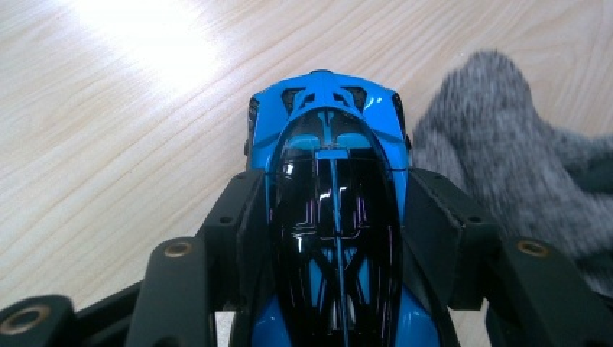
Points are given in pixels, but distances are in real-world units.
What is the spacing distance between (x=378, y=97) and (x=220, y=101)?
0.274 ft

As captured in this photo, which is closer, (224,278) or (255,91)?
(224,278)

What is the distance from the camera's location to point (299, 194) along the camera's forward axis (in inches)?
3.56

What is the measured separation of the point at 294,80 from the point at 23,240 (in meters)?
0.137

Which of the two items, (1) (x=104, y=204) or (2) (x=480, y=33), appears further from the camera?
(2) (x=480, y=33)

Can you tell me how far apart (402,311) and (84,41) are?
0.761ft

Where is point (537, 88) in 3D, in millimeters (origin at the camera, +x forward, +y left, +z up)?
(168, -124, 46)

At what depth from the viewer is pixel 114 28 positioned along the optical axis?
200mm

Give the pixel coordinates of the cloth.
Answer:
(499, 166)

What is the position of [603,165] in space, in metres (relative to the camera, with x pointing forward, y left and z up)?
(0.106, -0.100, 0.003)

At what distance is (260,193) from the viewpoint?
0.090 metres

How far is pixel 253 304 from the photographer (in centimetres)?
8.0

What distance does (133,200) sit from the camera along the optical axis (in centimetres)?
14.1

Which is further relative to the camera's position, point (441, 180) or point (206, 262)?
point (441, 180)

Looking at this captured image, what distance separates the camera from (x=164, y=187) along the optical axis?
14.4 centimetres

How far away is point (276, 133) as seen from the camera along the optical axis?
118 millimetres

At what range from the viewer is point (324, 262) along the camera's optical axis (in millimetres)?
82
